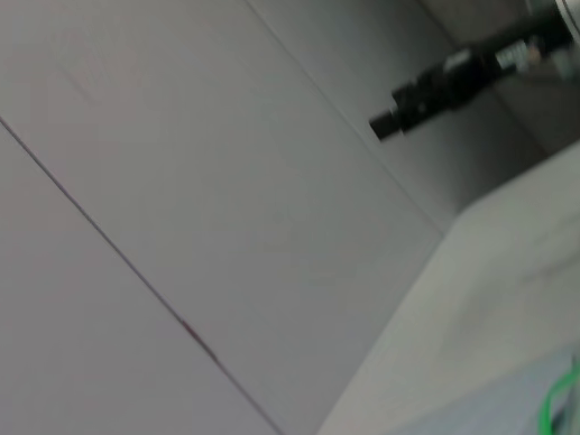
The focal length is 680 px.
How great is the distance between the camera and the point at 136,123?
0.656 meters

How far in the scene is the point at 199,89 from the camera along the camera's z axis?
0.725m

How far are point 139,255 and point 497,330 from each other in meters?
0.308

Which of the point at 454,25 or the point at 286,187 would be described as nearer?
the point at 286,187

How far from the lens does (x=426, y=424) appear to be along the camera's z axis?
0.491 meters

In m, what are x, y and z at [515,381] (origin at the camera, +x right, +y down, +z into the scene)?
(0.148, 0.108, 0.452)

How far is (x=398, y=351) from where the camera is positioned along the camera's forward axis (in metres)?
0.668

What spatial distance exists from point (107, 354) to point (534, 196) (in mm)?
503

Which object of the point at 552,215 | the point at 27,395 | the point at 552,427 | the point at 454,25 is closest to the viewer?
the point at 552,427

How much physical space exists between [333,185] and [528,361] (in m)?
0.381

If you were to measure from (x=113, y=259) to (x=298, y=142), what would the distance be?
0.949ft

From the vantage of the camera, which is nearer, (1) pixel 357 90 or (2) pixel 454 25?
(1) pixel 357 90

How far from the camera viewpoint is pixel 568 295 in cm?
50.8

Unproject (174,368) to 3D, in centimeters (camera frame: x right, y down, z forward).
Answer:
(-9.8, 12.8, 58.2)

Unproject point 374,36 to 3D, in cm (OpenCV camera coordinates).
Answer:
(12.1, -26.1, 98.4)

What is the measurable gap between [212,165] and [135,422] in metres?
0.268

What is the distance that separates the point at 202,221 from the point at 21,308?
193 mm

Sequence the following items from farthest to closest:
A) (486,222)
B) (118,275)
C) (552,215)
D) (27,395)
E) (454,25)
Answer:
(454,25), (486,222), (552,215), (118,275), (27,395)

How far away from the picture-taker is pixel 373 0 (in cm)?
102.0

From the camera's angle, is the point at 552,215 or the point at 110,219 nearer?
the point at 110,219

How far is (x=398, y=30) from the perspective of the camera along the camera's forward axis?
3.399 feet

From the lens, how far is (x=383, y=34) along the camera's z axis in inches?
39.50

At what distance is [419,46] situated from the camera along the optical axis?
1.057m
